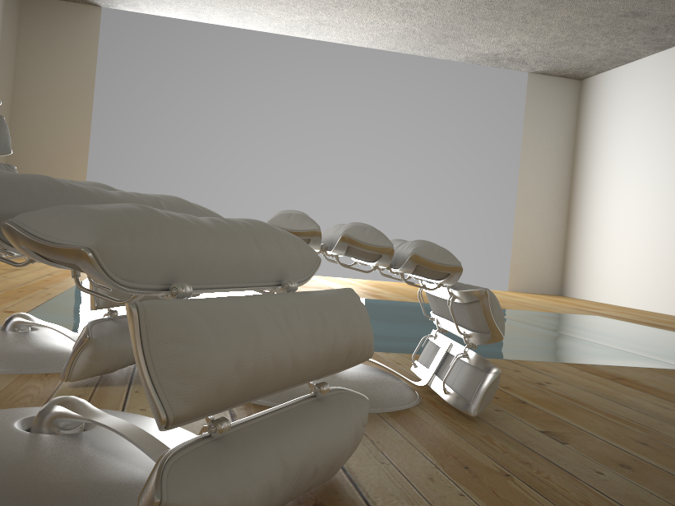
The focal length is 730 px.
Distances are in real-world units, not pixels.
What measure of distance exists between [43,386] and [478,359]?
38.3 inches

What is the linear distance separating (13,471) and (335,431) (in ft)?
1.38

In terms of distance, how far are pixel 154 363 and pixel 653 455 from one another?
1181mm

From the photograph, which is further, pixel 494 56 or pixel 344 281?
pixel 494 56

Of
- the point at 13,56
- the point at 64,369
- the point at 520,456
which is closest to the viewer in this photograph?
the point at 520,456

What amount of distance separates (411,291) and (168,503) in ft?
18.9

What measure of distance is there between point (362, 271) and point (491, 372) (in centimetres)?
37

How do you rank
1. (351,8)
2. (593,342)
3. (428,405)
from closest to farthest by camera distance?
(428,405) < (593,342) < (351,8)

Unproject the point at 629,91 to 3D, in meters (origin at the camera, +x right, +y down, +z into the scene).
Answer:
(2.94, -1.62, 7.32)

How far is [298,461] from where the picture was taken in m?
0.92

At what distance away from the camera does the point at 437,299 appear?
6.40ft

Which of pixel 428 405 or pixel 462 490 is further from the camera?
pixel 428 405

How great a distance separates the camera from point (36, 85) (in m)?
7.00

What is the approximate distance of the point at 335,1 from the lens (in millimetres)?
6297

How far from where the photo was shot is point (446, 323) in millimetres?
1931

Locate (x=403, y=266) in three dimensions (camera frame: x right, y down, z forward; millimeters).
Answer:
(147, 29, 1632)

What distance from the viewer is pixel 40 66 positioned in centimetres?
700

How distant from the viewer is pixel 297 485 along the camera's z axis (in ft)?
3.07

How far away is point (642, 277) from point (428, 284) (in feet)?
18.3

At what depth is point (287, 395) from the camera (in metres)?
1.63

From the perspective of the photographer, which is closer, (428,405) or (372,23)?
(428,405)

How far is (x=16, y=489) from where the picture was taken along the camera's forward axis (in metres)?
0.89

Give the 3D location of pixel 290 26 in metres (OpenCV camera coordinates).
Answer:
(-0.46, -2.23, 7.18)
